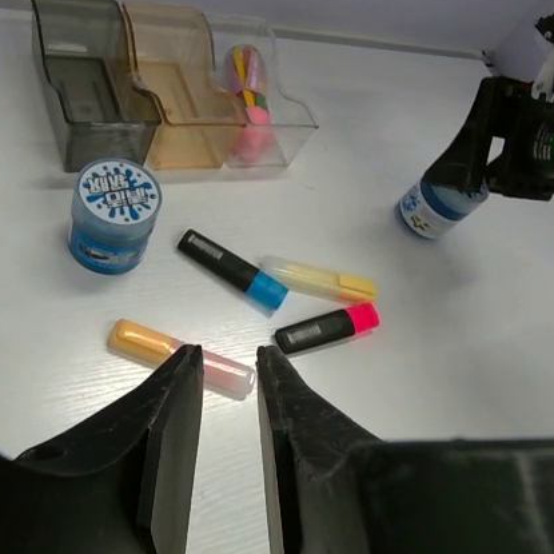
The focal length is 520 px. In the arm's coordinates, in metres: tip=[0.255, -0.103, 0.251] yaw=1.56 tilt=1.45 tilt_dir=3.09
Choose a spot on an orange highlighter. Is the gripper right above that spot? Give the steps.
Orange highlighter: pixel (130, 339)
Spot straight below the gripper: (112, 502)
Gap right in the image ~ -0.003 m
Gap up in the image ~ 0.112 m
Image right, in the arm's axes = (cos(yaw), sin(yaw)) = (cos(1.56), sin(1.56)) = (0.011, 1.000)
Image up, in the arm's axes = (-sin(yaw), cos(yaw)) = (-1.000, 0.011)
Move = gap right * image right + gap up * image up = -0.003 * (0.011, 1.000) + 0.112 * (-1.000, 0.011) = (-0.112, -0.002) m
New position = tip + move = (0.255, -0.103) + (-0.112, -0.002) = (0.143, -0.105) m
Length of the move = sqrt((-0.112)**2 + (-0.002)**2) = 0.112 m
Lined up (within 0.02 m)? 0.112 >= 0.02, so no
